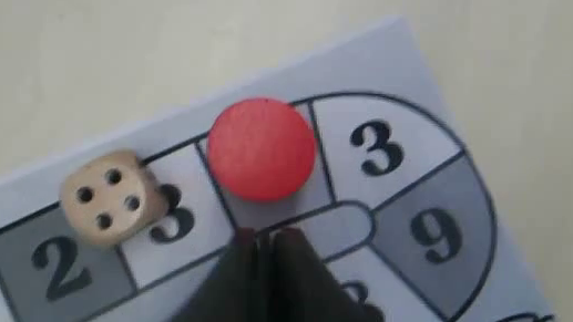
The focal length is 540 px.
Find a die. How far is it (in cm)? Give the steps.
Pixel: (112, 198)
Edges: (88, 162), (132, 234)
Size in the image = √((132 - 88)² + (234 - 162)²) = 84 px
Real size ≈ 3.0 cm
Depth = focal length · real size / size in the image = 540 · 3.0 / 84 = 19.3 cm
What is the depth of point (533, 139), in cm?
22.2
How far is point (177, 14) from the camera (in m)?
0.224
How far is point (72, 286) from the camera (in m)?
0.211
